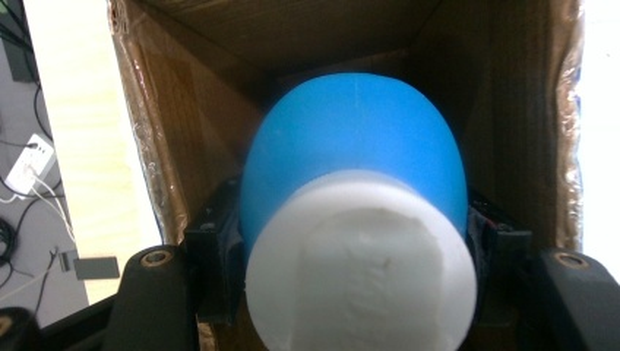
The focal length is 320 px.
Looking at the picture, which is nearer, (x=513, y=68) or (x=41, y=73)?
(x=513, y=68)

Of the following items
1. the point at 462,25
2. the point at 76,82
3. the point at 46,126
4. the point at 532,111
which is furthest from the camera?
the point at 46,126

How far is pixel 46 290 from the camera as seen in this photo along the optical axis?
1.126m

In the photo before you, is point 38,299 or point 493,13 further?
point 38,299

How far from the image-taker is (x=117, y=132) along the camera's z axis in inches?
10.94

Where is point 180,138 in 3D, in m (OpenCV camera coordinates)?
(-0.037, -0.011, 0.090)

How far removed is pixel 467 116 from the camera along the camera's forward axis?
0.384 ft

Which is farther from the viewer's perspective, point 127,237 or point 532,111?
point 127,237

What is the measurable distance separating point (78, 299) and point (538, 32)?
4.721 ft

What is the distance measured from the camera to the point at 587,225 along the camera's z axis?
0.721 feet

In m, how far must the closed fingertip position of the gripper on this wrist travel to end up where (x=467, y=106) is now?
0.058

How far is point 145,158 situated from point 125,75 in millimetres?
20

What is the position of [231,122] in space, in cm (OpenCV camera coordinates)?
(-2.9, -2.0, 11.9)

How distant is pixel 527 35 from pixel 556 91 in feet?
0.056

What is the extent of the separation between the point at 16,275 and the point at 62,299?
185mm

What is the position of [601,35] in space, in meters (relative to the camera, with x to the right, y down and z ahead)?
(0.188, -0.090, 0.204)

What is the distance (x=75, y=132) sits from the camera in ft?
0.934

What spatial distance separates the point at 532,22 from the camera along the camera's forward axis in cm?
7.1

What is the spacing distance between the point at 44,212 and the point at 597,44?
4.633ft

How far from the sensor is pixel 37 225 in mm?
1086

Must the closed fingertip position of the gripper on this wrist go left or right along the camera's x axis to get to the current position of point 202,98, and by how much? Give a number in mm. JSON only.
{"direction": "left", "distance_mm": 46}

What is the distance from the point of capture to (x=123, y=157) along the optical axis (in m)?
0.281

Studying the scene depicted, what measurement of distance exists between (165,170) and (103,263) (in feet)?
0.933

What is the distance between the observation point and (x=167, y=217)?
71 millimetres

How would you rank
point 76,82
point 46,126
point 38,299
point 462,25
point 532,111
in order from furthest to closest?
point 38,299, point 46,126, point 76,82, point 462,25, point 532,111

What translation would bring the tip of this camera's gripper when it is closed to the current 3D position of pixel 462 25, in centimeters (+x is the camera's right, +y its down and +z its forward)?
(4.6, -6.2, 0.1)

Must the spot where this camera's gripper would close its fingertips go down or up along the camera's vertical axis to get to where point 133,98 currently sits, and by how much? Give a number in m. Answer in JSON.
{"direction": "up", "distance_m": 0.026}
